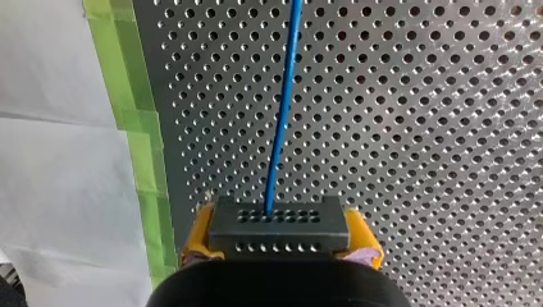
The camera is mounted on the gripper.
what's the real distance point (x=323, y=42) to point (x=217, y=41)
Report lengths in millimeters. Answer: 101
In this picture, how far from the camera is point (x=8, y=269) in millimeters? Answer: 657
Please estimate how far point (x=469, y=97) lies from point (x=24, y=174). Report lengths in millimeters. Answer: 536
